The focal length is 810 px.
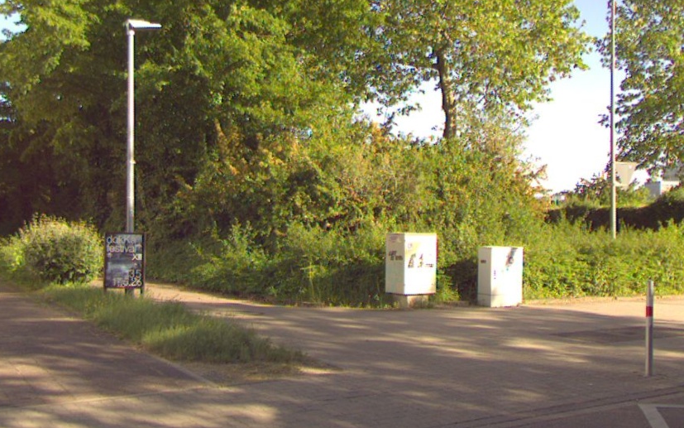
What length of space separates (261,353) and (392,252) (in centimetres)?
595

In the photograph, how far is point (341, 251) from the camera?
15.6 m

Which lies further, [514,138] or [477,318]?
[514,138]

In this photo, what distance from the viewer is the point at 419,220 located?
17.2 metres

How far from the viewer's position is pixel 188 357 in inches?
337

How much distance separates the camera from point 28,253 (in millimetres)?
15762

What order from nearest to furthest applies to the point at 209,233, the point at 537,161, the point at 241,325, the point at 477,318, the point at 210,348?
1. the point at 210,348
2. the point at 241,325
3. the point at 477,318
4. the point at 209,233
5. the point at 537,161

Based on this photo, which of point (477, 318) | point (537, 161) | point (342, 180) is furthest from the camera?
point (537, 161)

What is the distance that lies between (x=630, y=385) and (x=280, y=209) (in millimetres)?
11909

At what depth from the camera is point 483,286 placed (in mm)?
15035

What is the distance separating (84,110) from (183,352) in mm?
22811

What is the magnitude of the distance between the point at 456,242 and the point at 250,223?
6.00 metres

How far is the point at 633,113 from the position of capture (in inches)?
1327

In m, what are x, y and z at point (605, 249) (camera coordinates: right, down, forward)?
(5.50, 0.73, 17.93)

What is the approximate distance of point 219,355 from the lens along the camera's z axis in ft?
28.6

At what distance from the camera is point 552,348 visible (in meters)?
9.70

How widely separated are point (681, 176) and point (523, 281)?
68.9 feet

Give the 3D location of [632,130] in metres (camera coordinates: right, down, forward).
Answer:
(11.44, -3.19, 34.01)

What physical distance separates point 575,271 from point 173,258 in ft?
32.6

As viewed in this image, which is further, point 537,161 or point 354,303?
point 537,161

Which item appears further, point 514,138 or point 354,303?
point 514,138

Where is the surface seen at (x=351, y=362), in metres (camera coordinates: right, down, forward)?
(0.08, 1.47, 8.49)

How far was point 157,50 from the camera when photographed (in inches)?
861
